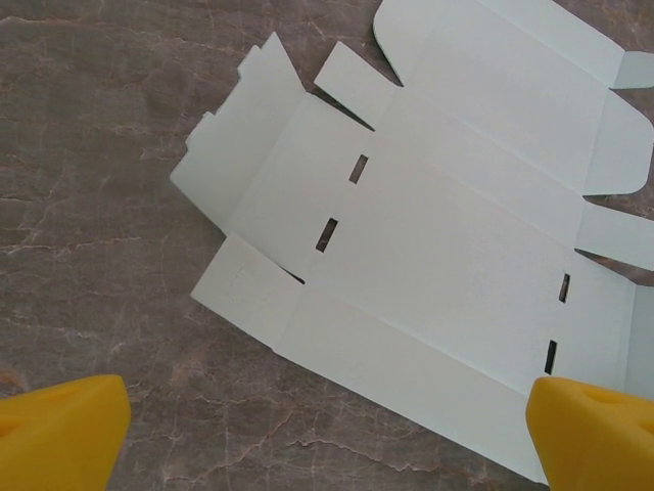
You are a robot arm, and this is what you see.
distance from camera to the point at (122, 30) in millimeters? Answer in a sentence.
The camera is 215 millimetres from the point at (122, 30).
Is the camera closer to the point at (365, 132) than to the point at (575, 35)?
yes
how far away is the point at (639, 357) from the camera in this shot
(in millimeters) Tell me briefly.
248 millimetres or so.
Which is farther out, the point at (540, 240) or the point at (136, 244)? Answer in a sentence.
I'd go with the point at (540, 240).
